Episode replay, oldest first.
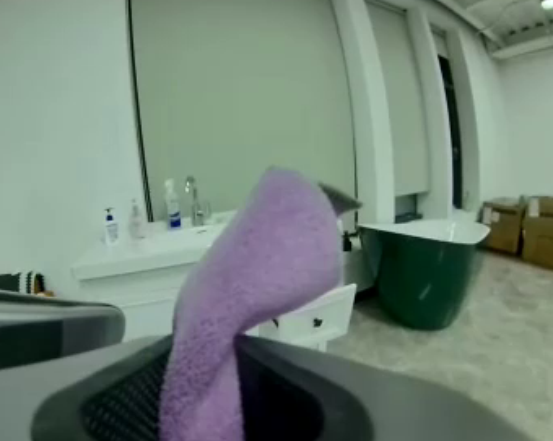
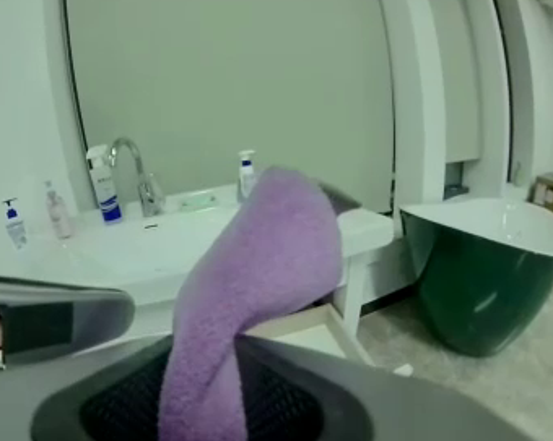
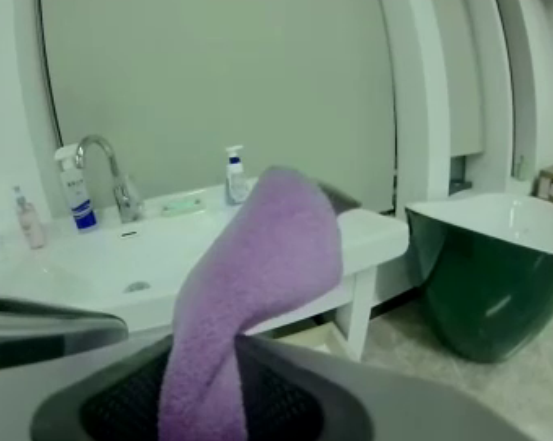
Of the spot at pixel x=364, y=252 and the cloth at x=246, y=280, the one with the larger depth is the spot at pixel x=364, y=252.
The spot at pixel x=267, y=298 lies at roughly 0.10m from the camera.
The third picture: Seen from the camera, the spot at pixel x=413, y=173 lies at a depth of 1.26m.
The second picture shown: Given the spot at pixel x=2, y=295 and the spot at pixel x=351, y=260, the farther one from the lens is the spot at pixel x=351, y=260.
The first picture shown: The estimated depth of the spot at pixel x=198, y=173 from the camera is 1.36m.
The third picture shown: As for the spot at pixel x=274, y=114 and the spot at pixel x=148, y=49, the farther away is the spot at pixel x=274, y=114.
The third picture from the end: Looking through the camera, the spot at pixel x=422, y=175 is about 2.34m away.
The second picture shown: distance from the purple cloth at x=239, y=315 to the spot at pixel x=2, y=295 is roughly 0.09m
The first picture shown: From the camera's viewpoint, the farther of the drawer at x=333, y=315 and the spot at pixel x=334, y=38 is the spot at pixel x=334, y=38.
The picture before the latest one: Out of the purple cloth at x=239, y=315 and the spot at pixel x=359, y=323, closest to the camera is the purple cloth at x=239, y=315.
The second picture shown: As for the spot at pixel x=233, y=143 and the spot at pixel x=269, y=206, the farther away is the spot at pixel x=233, y=143.
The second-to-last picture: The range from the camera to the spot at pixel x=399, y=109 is 1.27m.
